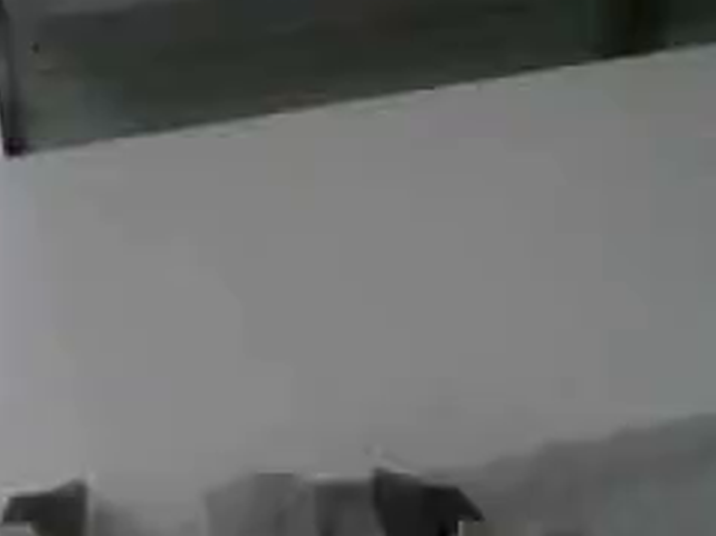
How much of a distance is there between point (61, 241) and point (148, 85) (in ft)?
3.40

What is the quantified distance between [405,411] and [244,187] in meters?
0.14

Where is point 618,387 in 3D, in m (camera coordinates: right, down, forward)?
(0.066, 0.031, 0.272)

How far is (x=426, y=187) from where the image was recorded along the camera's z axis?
14.70 inches

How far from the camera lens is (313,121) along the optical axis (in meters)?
0.42

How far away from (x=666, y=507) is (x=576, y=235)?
12.7 cm

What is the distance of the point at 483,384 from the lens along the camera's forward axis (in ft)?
0.89

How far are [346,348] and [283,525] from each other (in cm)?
8.3

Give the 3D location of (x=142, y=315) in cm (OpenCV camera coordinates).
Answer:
(-6.5, 1.4, 29.2)

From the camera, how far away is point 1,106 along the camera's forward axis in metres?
0.79

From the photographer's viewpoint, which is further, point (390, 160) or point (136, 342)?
point (390, 160)

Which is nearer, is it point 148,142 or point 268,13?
point 148,142

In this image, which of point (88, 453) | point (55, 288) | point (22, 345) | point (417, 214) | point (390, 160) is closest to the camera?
point (88, 453)

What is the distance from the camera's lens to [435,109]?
0.44 meters

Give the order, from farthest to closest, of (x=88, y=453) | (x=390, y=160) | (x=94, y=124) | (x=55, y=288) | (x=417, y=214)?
(x=94, y=124) → (x=390, y=160) → (x=417, y=214) → (x=55, y=288) → (x=88, y=453)

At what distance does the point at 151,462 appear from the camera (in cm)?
23.8

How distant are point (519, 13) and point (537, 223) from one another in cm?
120.7

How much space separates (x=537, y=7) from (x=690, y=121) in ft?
3.69

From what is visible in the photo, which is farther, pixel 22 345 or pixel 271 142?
pixel 271 142

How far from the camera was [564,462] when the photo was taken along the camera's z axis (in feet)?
0.81

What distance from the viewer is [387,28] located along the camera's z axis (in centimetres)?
142.1

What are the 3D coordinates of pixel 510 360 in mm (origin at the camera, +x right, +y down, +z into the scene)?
(40, 25, 281)

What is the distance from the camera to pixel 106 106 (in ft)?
4.30
